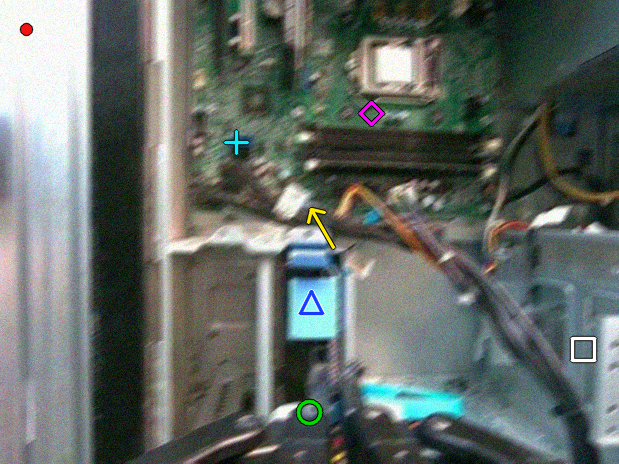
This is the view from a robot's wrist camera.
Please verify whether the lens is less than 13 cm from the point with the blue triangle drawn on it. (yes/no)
no
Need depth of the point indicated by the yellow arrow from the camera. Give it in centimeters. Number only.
23.7
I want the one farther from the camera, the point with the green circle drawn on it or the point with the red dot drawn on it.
point with the red dot drawn on it
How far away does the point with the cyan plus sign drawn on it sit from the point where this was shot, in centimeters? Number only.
29.1
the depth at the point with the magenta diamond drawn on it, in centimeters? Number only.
30.8
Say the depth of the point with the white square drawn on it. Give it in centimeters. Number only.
22.4
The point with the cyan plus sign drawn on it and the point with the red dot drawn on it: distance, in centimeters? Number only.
18.7
